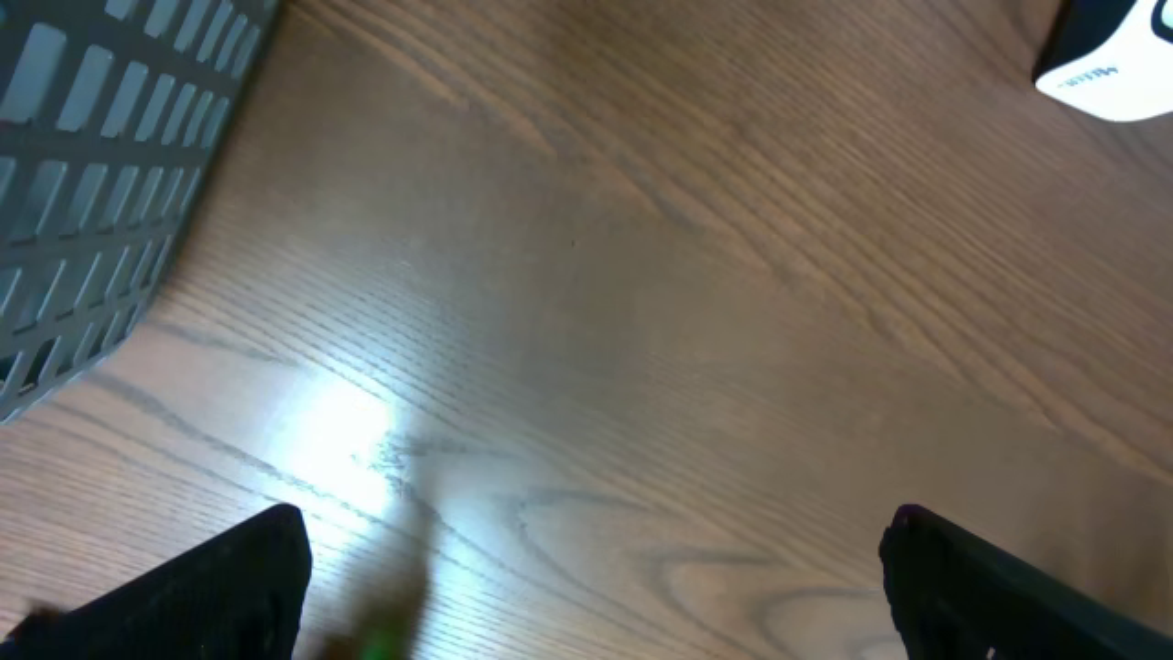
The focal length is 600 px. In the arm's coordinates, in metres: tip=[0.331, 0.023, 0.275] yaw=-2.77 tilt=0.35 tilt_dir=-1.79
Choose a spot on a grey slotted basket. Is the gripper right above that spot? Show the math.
Grey slotted basket: at (123, 70)
Going straight down, the gripper lands at: (498, 308)
Gap right in the picture ≈ -0.126 m
Gap up in the picture ≈ 0.098 m
Picture right, in the arm's axes = (cos(yaw), sin(yaw)) = (cos(-2.77), sin(-2.77)) = (-0.932, -0.363)
Picture up, in the arm's axes = (-sin(yaw), cos(yaw)) = (0.363, -0.932)
Move = gap right × picture right + gap up × picture up = -0.126 × (-0.932, -0.363) + 0.098 × (0.363, -0.932) = (0.153, -0.046) m
Target = tip + move = (0.331, 0.023) + (0.153, -0.046) = (0.484, -0.023) m
Distance to move = √(0.153² + (-0.046)²) = 0.160 m
Lined up (within 0.02 m)? 0.160 ≥ 0.02, so no
